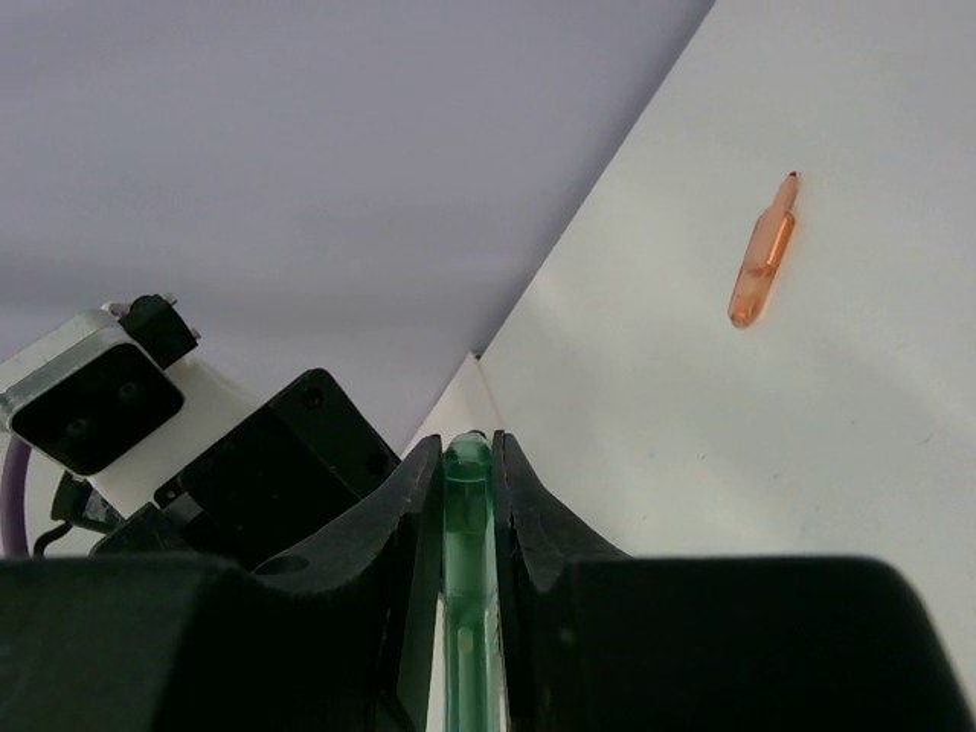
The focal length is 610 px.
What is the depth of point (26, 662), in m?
0.031
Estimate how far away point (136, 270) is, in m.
0.662
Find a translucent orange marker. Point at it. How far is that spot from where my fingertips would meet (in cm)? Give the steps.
Where the fingertips would meet: at (470, 448), depth ~ 14.9 cm
Translucent orange marker: at (773, 227), depth ~ 41.4 cm
Ahead = object depth - fingertip depth = 41.4 - 14.9 = 26.5 cm
Right of the fingertips ~ 20.1 cm
Down from the fingertips ~ -11.8 cm
Total distance = sqrt(ahead**2 + right**2 + down**2) = sqrt(26.5**2 + 20.1**2 + (-11.8)**2) = 35.3 cm
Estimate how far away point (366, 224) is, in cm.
68.8
